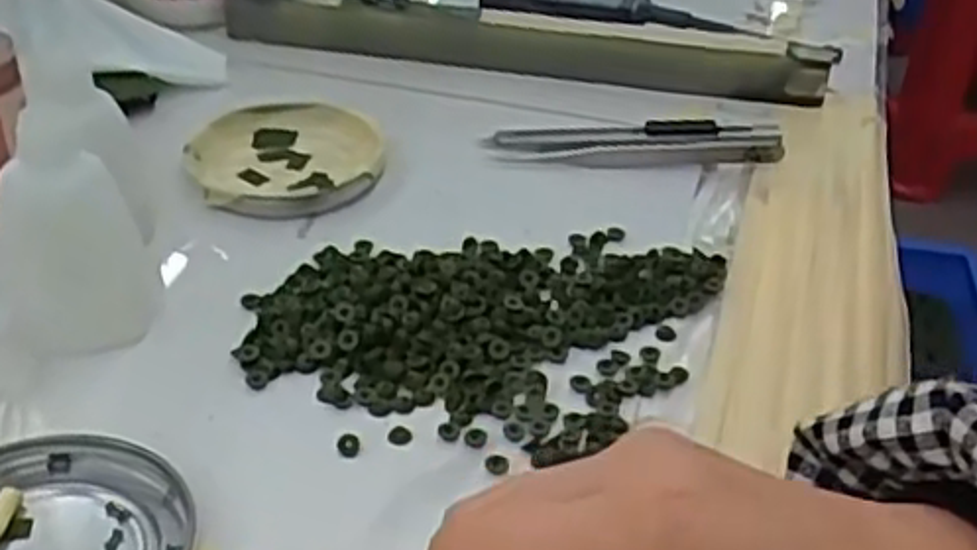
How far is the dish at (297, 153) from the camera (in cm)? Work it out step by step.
Endpoints: (183, 159), (385, 159)
Actual size ≈ 8.5 cm
Size in the image = 385 - 183 = 202 px
Focal length ≈ 1150 px
Depth = focal length * actual size / size in the image = 1150 * 8.5 / 202 = 48.4 cm
